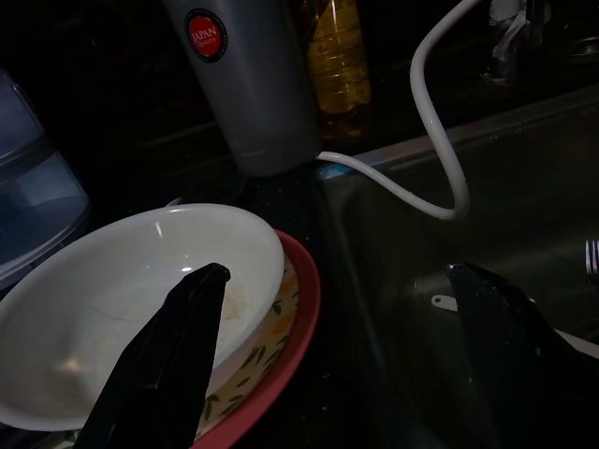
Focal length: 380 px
Input: Depth-wise, how much farther is the surface at 304,36 than the bowl at 121,308 in inches? Round it. Leave out the unit.
Output: 7
Input: the depth at the surface at 99,372 in inches? Round it. Leave out the unit.
Output: 8
Input: What's the distance from my viewpoint to the surface at 404,251 in inches? Round it. Leave out the unit.
Output: 18
Input: In this picture, how far from the camera is the surface at 584,58 in inches? Round it. Leave out the unit.
Output: 17
Input: Depth check: which is nearer the camera, the surface at 559,283 or the surface at 414,414?
Output: surface at 414,414
Input: Looking at this photo, what's the depth of the surface at 259,134 in inches? Round it. Leave out the unit.
Output: 16
Input: Judging from the image, how far is the bowl at 121,308 from the surface at 559,283 in inches? Round it. Leave out the unit.
Output: 19
Input: How far off is the surface at 304,36 from the surface at 584,58 in inches? Round it. Leave out the unit.
Output: 13
